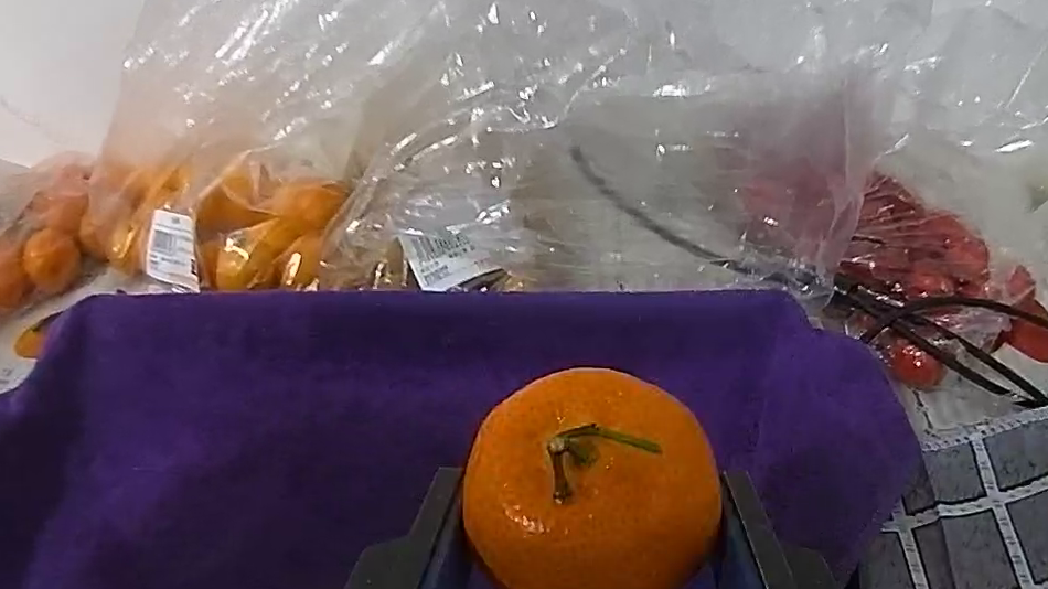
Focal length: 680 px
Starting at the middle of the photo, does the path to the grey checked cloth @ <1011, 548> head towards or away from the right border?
towards
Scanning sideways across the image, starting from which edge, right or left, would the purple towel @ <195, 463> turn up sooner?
left
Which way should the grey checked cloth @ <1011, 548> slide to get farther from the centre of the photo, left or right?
right
